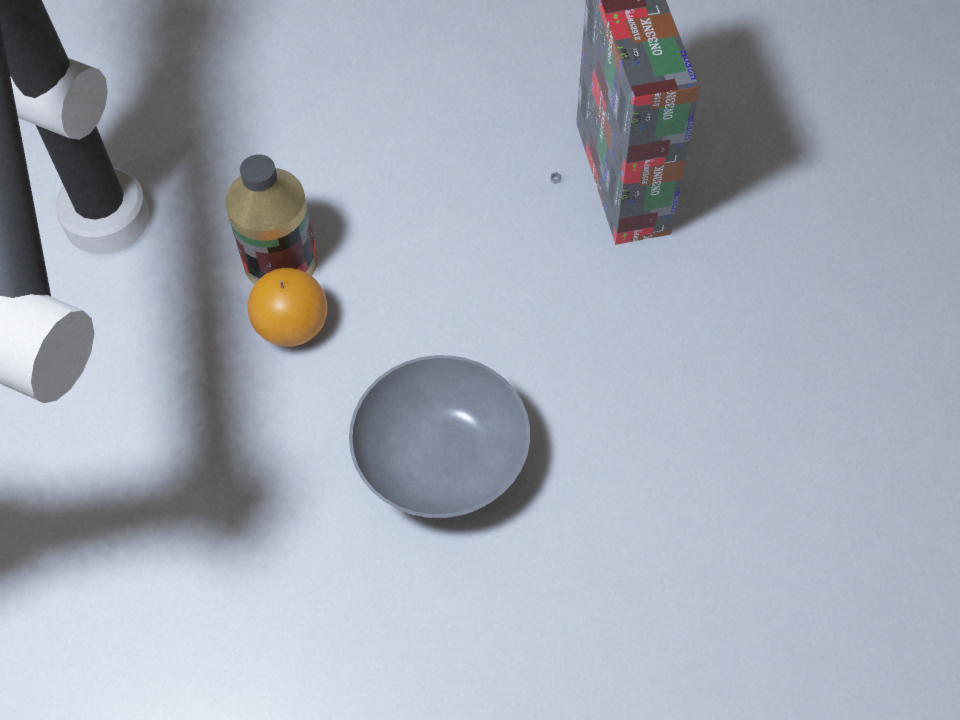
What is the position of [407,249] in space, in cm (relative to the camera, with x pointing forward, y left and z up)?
(126.5, 6.9, 10.4)

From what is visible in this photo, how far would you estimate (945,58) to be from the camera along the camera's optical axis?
137.4 cm

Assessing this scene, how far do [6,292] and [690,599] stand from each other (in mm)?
585

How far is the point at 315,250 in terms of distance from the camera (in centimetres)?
124.4

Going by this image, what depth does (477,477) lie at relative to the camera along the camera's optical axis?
1.142m

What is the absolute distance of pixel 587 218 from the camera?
1280mm

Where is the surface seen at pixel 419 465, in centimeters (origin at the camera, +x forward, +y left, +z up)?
(114.9, 5.2, -9.1)

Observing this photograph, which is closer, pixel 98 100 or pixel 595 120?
pixel 98 100

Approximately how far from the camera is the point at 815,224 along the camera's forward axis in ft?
4.178

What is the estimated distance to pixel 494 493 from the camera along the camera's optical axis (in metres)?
1.107

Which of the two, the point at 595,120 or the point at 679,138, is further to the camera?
the point at 595,120

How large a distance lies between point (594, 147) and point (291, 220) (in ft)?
1.000

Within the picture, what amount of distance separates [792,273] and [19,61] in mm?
699

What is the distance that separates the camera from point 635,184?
1.187 meters

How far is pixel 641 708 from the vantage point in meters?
1.047

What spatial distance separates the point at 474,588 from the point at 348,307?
0.296 m

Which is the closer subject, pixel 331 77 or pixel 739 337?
pixel 739 337
